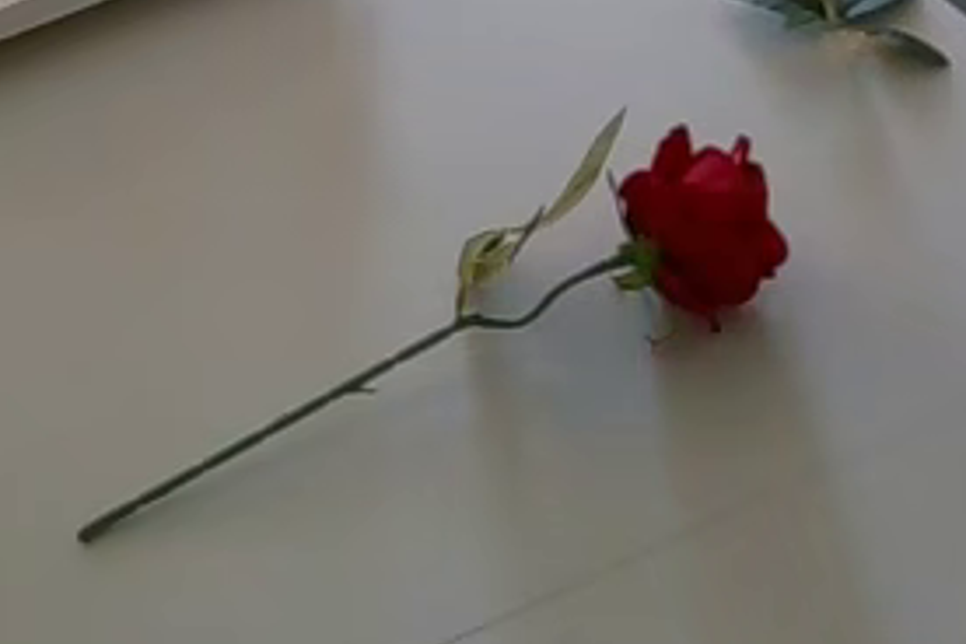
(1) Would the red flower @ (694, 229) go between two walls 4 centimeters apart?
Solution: Nope.
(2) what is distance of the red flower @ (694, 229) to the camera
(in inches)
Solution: 23 inches.
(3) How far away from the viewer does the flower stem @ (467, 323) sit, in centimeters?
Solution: 65 centimeters.
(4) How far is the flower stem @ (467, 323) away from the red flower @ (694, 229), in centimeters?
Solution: 12 centimeters.
